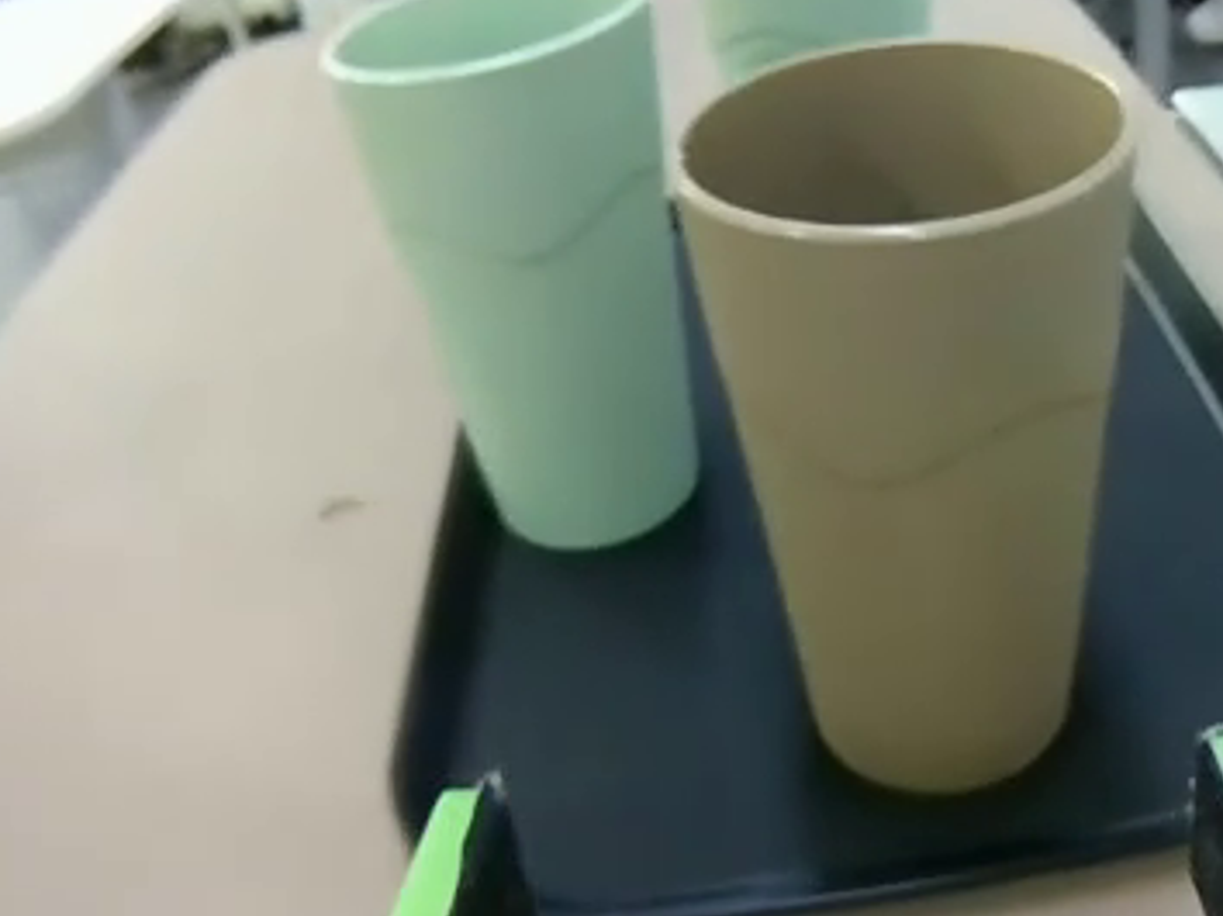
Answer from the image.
Input: Shifting my gaze from the brown cup at pixel 910,444 to the green cup at pixel 530,247 in this shot, do my eyes move right or left?
A) left
B) right
Output: A
Input: Scanning the photo from the right edge inward, does the green cup at pixel 530,247 show up later than the brown cup at pixel 910,444?
A) no
B) yes
Output: B
